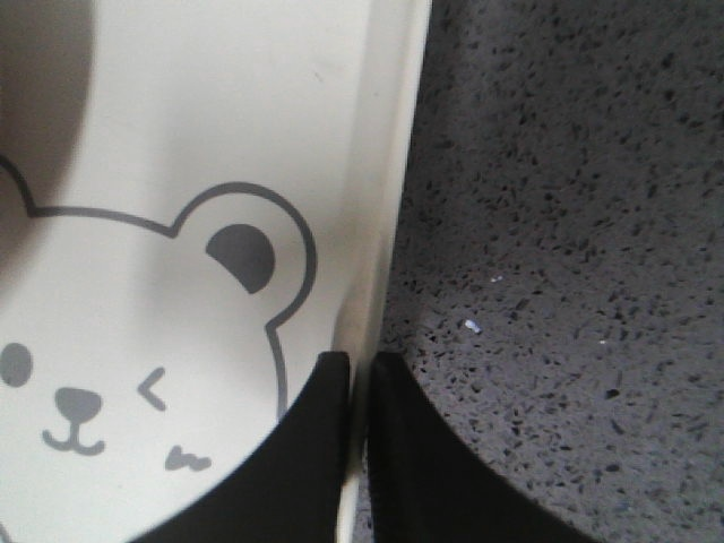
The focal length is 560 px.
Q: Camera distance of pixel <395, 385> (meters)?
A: 0.100
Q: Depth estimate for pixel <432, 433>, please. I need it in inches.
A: 3.3
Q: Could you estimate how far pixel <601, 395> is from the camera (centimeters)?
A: 15.3
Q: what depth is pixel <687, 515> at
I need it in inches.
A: 5.9
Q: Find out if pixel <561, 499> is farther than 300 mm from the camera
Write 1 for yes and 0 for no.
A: 0
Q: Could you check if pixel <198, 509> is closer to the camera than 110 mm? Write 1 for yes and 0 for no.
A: 1
